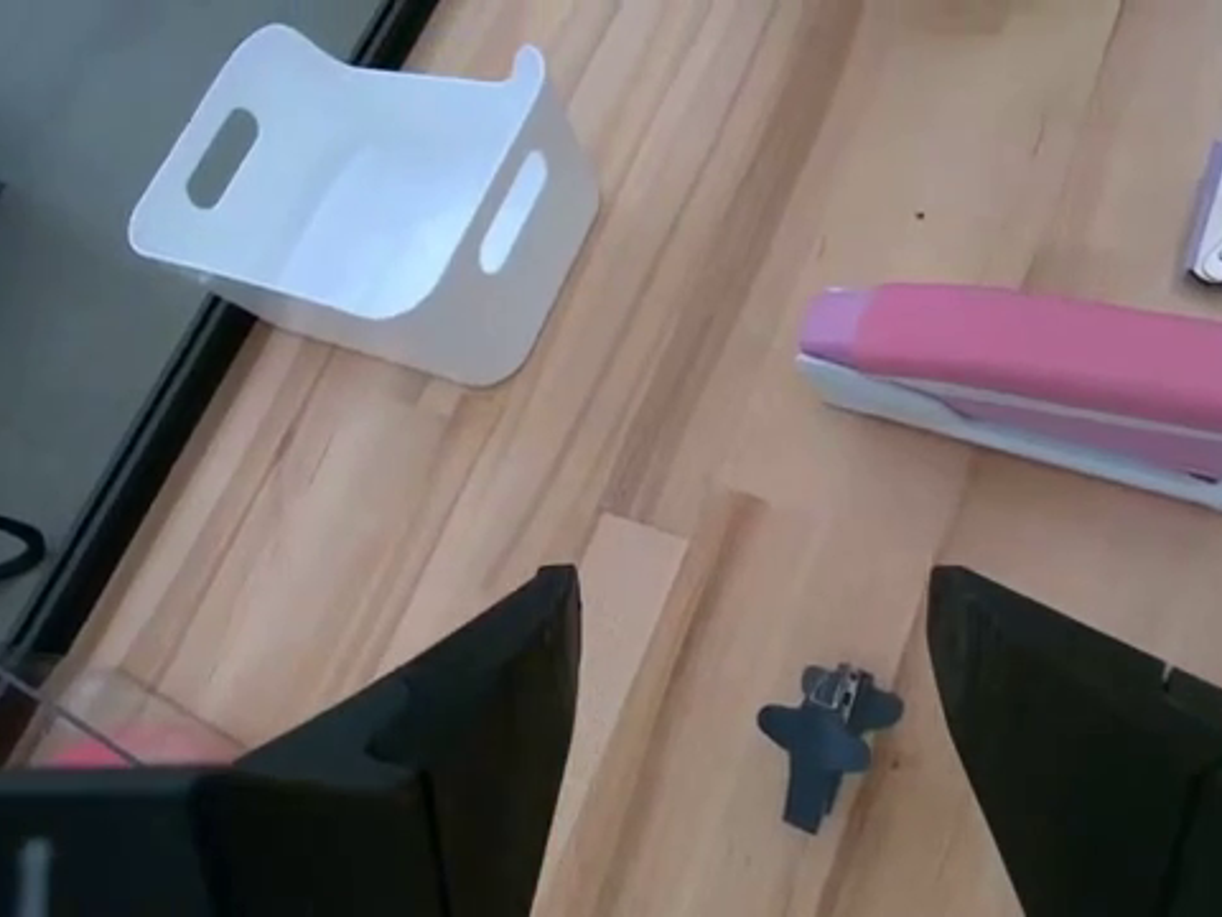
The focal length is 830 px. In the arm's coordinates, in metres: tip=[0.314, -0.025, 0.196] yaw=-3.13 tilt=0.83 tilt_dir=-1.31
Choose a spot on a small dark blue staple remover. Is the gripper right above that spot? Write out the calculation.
Small dark blue staple remover: at (831, 742)
Spot straight below the gripper: (862, 751)
Error right in the picture ≈ -0.009 m
Error up in the picture ≈ 0.002 m
Picture right, in the arm's axes = (cos(yaw), sin(yaw)) = (cos(-3.13), sin(-3.13)) = (-1.000, -0.012)
Picture up, in the arm's axes = (-sin(yaw), cos(yaw)) = (0.012, -1.000)
Move = error right × picture right + error up × picture up = -0.009 × (-1.000, -0.012) + 0.002 × (0.012, -1.000) = (0.009, -0.002) m
Goal = tip + move = (0.314, -0.025) + (0.009, -0.002) = (0.323, -0.027) m
Distance to move = √(0.009² + (-0.002)²) = 0.009 m
Lined up (within 0.02 m)? 0.009 < 0.02, so yes
